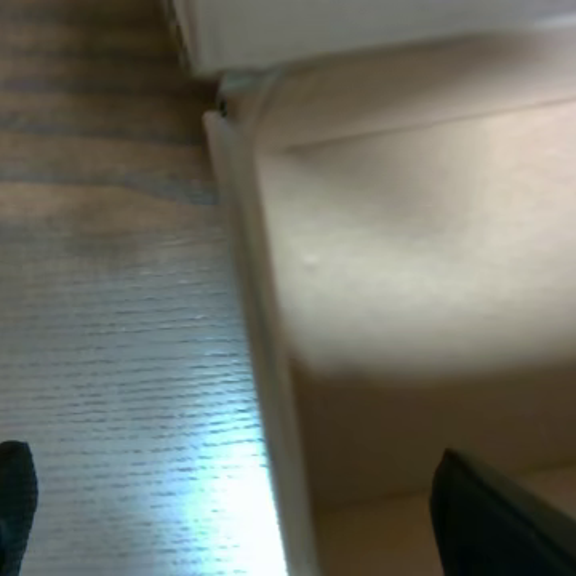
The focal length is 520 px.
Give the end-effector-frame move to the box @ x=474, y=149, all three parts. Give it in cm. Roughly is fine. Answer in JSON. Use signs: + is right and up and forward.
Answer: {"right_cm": 8, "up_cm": 4, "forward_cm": 10}
